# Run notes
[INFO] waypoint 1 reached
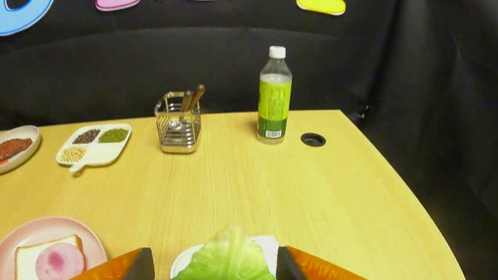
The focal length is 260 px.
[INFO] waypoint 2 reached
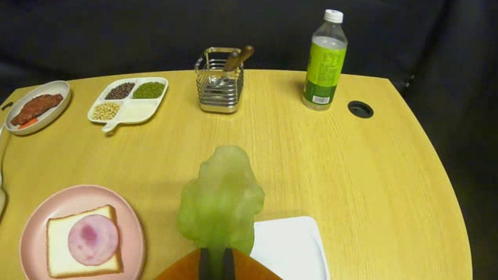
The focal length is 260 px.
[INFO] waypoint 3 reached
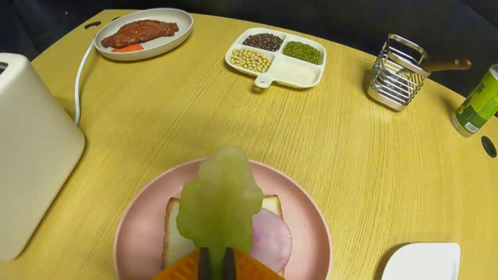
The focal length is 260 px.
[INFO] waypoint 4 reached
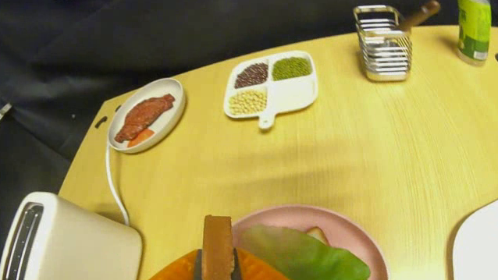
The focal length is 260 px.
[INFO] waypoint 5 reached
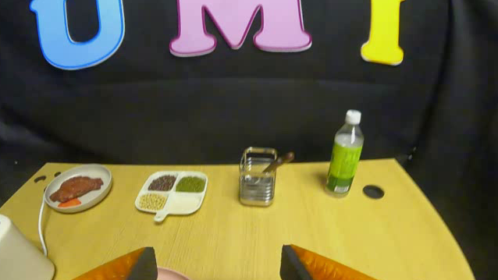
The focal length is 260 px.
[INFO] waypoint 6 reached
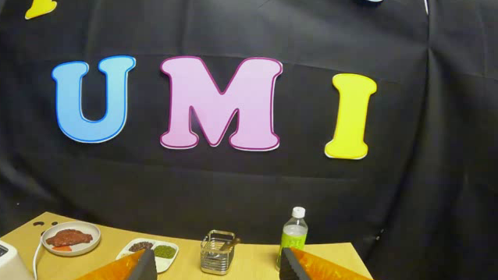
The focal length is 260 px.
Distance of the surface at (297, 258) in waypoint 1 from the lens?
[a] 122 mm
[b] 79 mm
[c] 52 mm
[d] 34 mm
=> [a] 122 mm
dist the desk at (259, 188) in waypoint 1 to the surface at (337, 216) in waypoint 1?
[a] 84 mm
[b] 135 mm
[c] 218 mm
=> [b] 135 mm
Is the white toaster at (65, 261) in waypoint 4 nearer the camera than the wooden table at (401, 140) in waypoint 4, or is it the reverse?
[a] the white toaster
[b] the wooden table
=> [a] the white toaster
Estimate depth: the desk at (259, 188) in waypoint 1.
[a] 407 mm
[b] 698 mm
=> [a] 407 mm
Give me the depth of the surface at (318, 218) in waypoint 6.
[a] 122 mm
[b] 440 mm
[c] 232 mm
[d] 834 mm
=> [d] 834 mm
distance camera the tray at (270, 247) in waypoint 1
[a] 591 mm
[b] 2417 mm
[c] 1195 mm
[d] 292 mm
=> [d] 292 mm
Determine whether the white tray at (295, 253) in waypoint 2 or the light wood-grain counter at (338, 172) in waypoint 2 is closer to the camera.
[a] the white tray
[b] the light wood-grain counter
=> [a] the white tray
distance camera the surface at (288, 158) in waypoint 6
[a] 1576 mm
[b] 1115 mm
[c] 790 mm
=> [c] 790 mm
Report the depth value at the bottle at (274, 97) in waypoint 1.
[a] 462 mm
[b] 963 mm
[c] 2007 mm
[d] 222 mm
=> [a] 462 mm
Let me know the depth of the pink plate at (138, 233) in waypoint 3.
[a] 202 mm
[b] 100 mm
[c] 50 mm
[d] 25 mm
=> [a] 202 mm
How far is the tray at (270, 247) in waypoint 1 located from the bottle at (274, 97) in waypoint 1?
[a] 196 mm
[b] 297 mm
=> [b] 297 mm
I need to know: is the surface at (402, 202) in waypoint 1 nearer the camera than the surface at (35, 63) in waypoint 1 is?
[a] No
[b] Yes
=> [b] Yes
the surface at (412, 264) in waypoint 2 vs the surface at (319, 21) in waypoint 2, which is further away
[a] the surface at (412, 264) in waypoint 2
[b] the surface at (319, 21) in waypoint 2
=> [b] the surface at (319, 21) in waypoint 2
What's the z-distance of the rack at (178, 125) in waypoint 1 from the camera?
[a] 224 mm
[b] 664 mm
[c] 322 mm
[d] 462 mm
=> [d] 462 mm
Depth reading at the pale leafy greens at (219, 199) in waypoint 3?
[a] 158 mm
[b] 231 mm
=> [a] 158 mm
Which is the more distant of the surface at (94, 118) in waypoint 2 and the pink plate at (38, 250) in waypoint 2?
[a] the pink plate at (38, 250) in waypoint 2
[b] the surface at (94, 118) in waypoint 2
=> [b] the surface at (94, 118) in waypoint 2
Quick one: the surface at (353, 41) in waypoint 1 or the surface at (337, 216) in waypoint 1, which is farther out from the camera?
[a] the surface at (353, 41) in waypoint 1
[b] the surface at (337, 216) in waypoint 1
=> [a] the surface at (353, 41) in waypoint 1
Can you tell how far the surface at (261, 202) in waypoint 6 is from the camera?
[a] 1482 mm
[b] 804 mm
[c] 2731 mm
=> [b] 804 mm
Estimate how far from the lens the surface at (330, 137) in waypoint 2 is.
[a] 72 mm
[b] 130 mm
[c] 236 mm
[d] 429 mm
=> [d] 429 mm
